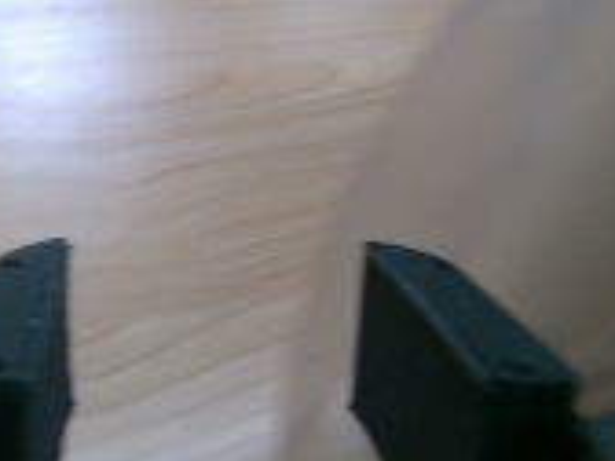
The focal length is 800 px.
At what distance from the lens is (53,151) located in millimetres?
222

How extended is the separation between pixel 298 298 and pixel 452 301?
11.9cm

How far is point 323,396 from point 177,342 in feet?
0.122

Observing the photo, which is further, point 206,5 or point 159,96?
point 206,5

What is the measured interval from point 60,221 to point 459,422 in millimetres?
149

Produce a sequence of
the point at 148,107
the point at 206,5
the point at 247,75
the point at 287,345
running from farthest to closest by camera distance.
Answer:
the point at 206,5 → the point at 247,75 → the point at 148,107 → the point at 287,345

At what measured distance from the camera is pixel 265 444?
0.592ft

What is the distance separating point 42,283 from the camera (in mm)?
90

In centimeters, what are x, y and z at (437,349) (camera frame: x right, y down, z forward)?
(1.3, 1.2, 8.7)

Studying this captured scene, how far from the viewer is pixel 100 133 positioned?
0.233 meters

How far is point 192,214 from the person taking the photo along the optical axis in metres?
0.220

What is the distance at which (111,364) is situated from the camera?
182 millimetres

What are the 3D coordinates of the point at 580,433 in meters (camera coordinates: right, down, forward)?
(0.024, 0.018, 0.076)

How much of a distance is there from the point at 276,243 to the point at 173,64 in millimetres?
83

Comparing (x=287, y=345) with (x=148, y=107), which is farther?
(x=148, y=107)

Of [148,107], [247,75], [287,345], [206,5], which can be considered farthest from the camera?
[206,5]

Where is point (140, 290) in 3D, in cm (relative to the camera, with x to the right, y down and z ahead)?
(-4.3, 1.5, 19.8)

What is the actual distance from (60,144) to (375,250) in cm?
14.3

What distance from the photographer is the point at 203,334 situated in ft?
0.638

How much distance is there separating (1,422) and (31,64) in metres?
0.200

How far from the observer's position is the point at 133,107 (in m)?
0.244

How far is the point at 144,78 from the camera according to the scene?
10.10 inches
